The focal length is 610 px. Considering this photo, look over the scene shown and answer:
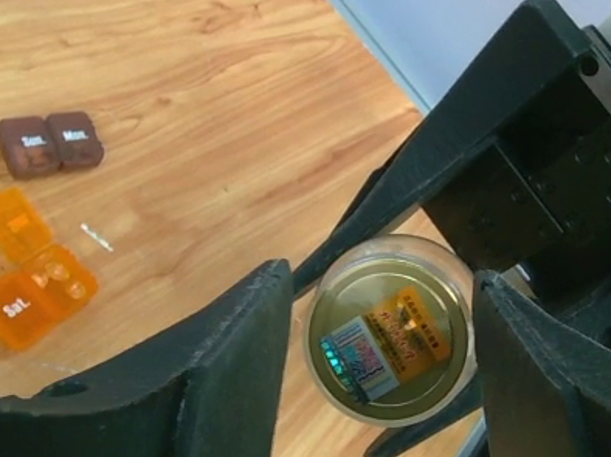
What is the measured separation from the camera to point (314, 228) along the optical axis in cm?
51.4

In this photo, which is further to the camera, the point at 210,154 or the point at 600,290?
the point at 210,154

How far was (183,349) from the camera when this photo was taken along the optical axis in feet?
0.308

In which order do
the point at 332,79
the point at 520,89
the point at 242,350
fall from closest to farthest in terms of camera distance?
1. the point at 242,350
2. the point at 520,89
3. the point at 332,79

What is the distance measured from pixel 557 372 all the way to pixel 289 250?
41.5 centimetres

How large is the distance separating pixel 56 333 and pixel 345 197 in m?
0.262

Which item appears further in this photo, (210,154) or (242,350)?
(210,154)

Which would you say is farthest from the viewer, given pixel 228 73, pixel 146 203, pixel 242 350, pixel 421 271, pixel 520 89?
pixel 228 73

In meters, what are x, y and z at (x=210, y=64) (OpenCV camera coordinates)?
(-0.083, -0.145, 0.543)

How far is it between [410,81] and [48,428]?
2.441 feet

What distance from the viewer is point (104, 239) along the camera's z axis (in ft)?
1.401

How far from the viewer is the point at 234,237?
475 mm

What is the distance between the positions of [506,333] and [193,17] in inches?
20.28

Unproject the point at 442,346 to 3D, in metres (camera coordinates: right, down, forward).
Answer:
(0.031, 0.027, 0.135)

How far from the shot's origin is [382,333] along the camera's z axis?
0.450 ft

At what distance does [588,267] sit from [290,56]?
46.1 centimetres

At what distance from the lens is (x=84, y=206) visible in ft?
1.414

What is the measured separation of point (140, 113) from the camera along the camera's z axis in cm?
48.6

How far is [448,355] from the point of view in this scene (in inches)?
5.30

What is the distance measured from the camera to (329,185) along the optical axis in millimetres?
546

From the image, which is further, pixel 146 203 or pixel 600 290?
pixel 146 203

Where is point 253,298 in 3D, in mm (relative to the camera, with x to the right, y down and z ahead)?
(-10, 14, 122)

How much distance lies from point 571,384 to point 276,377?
83mm
